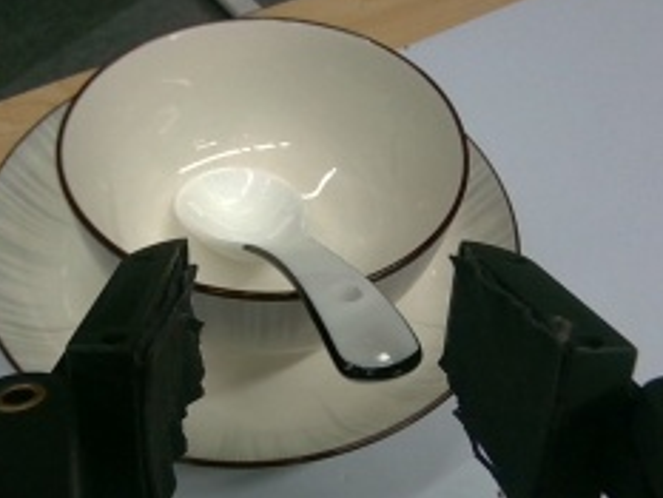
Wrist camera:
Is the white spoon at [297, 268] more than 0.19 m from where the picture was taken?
No
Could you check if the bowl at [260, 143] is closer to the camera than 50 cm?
Yes
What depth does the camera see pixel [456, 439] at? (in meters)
Around 0.199 m.
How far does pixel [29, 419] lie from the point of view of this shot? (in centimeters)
Maybe 6.3 cm.
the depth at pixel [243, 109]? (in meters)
0.217 m from the camera.
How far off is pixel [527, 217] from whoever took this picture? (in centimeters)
It's about 26.4 cm away.
